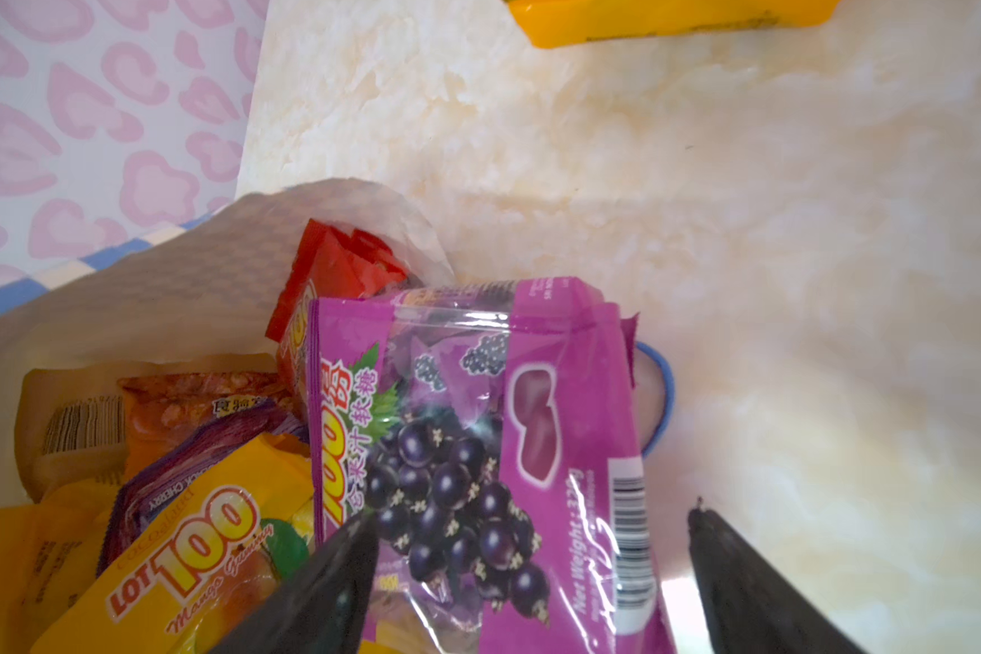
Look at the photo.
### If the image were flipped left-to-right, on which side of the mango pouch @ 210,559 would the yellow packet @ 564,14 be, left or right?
left

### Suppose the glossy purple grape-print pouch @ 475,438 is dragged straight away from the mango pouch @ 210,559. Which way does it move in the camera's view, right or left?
right

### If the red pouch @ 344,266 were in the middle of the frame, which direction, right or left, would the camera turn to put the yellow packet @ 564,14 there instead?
right

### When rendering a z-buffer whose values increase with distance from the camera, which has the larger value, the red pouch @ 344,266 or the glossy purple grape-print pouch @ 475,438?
the red pouch

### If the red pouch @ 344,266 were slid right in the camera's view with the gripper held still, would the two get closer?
yes

